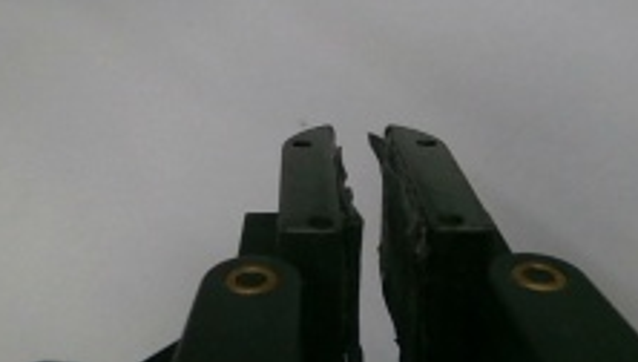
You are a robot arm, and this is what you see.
Query: Could you check which is nearer to the camera, the surface at [87, 4] or the surface at [323, 285]?
Result: The surface at [323, 285] is in front.
Query: The surface at [21, 27] is less than 300 millimeters from camera, true?
Result: Yes
Query: What distance is there between the surface at [518, 242] and the surface at [21, 27]?
Result: I'd say 152 millimeters.
Query: How far from the camera would you say the surface at [113, 205] is?
Result: Depth: 162 millimeters.
